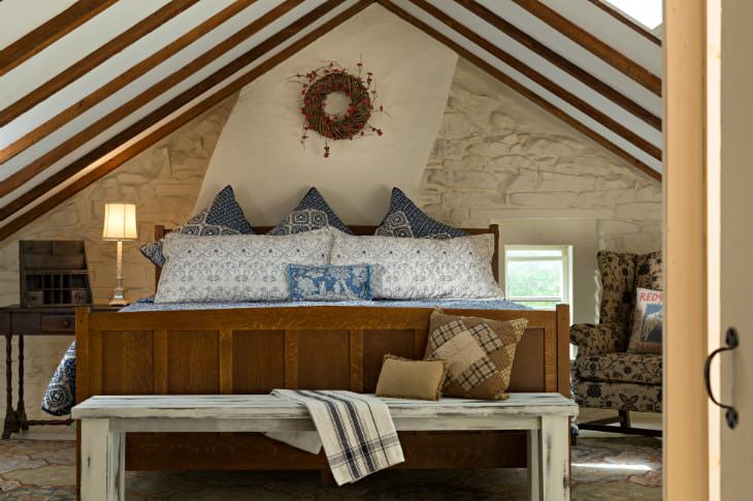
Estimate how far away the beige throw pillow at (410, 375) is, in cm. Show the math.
Opposite edges: (379, 375), (444, 381)
Physical size ≈ 23.1 cm
Size in the image = √((444 - 379)² + (381 - 375)²) = 65 px
Focal length ≈ 920 px
Depth = focal length × physical size / size in the image = 920 × 23.1 / 65 = 327.0 cm
